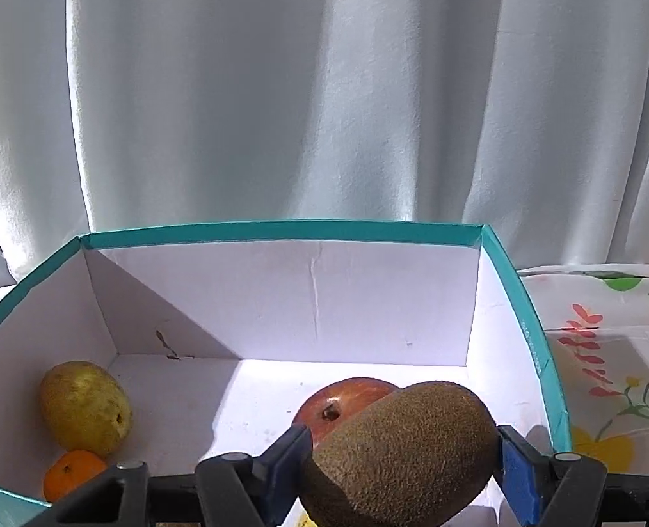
[request] Depth estimate for the red apple at (345, 398), please. (Unit: inches) Answer in a sentence.
[reply] That's 8.9 in.
[request] i need the depth for the brown kiwi at (403, 462)
(Unit: inches) Answer in a sentence.
[reply] I'd say 4.3 in.
[request] Is it pixel (555, 23) or the yellow-brown pear at (84, 406) that's closer to the camera? Tell me briefly.
[reply] The yellow-brown pear at (84, 406), I think.
[request] What is the depth value of pixel (301, 32)? (Unit: inches) Tell me briefly.
[reply] 13.7 in.
[request] Distance from camera to pixel (115, 424): does it exceed 8 in? Reply YES or NO.
[reply] YES
